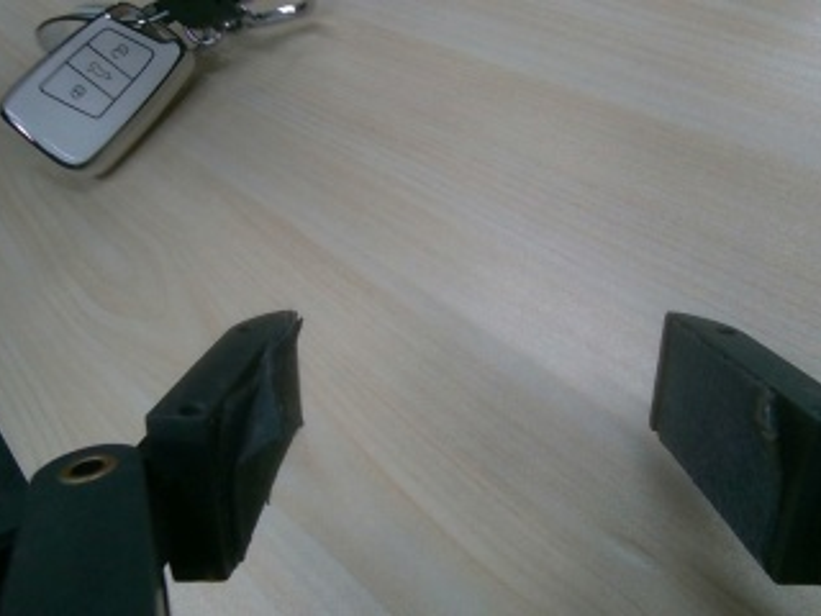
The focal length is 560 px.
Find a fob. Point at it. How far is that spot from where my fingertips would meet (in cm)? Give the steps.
Where the fingertips would meet: at (468, 350), depth ≈ 11.2 cm
Fob: at (88, 101), depth ≈ 21.3 cm
Forward = object depth − fingertip depth = 21.3 − 11.2 = 10.1 cm
Right of the fingertips ≈ -13.8 cm
Down from the fingertips ≈ -8.9 cm
Total distance = √(forward² + right² + down²) = √(10.1² + (-13.8)² + (-8.9)²) = 19.3 cm
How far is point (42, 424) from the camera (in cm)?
18.3
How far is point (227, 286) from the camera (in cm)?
18.2
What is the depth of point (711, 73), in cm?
15.5
